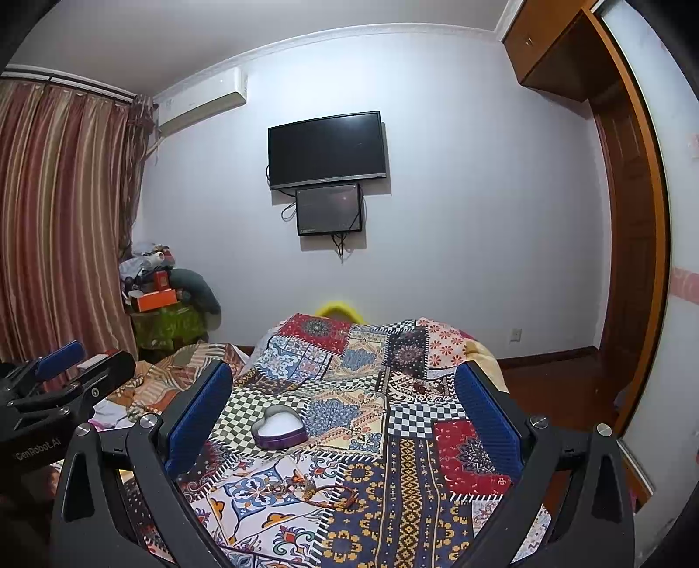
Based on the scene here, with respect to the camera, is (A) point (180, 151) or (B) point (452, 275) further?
(A) point (180, 151)

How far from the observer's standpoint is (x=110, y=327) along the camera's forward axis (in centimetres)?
137.1

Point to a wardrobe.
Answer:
(629, 262)

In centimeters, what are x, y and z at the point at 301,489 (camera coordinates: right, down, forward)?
(-5.4, 27.3, 29.1)

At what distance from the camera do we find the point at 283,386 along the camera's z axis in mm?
656

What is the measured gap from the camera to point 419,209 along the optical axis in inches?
59.69

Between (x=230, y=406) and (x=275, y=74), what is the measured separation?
6.760 feet

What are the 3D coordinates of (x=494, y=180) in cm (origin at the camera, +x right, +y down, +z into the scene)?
(95.9, -67.3, 138.8)

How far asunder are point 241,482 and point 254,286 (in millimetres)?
1601

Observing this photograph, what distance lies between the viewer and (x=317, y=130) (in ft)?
4.775

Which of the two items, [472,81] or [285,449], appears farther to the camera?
[472,81]

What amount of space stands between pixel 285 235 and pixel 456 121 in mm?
1344

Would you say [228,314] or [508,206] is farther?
[228,314]

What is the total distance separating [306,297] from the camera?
1.749 m

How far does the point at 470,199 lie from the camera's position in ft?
4.742

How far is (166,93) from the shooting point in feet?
5.120

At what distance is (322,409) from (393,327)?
541 mm

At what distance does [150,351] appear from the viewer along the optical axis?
1.559 meters
